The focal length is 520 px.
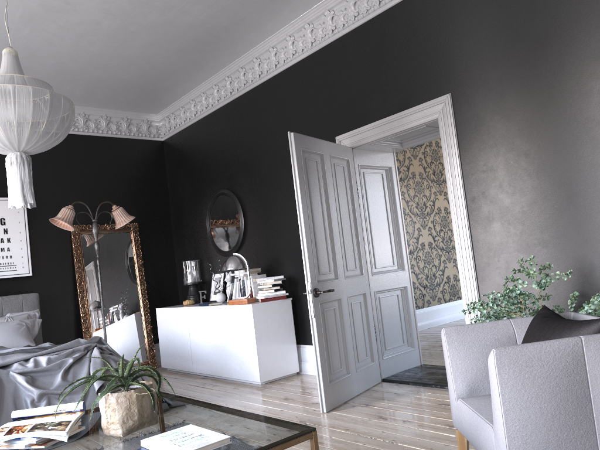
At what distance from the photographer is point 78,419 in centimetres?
235

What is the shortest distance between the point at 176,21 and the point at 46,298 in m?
4.09

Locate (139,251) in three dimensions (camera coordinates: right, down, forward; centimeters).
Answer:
(-243, 24, 788)

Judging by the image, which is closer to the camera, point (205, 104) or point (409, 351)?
point (409, 351)

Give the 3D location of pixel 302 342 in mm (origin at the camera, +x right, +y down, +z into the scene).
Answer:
(24, 1244, 6037)

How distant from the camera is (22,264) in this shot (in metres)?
6.84

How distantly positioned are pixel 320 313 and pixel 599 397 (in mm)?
2544

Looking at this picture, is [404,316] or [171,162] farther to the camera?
[171,162]

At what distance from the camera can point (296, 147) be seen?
14.5ft

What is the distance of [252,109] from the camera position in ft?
21.5

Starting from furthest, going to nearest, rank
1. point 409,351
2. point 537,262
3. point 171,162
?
point 171,162, point 409,351, point 537,262

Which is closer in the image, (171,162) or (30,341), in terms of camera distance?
(30,341)

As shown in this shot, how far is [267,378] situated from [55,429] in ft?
11.7

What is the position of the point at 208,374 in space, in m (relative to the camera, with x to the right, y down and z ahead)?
(-1.14, 1.74, 6.50)

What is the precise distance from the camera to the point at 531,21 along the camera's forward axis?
3.86 metres

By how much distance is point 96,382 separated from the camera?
14.9 feet

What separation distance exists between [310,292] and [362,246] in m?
1.07

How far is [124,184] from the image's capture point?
26.0 ft

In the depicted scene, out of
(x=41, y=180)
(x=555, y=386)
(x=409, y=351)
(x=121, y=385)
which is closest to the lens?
(x=555, y=386)

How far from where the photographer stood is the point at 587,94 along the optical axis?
11.8 feet

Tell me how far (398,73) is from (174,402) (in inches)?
138

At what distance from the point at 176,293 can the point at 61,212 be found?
2.32m

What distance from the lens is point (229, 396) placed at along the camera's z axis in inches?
208
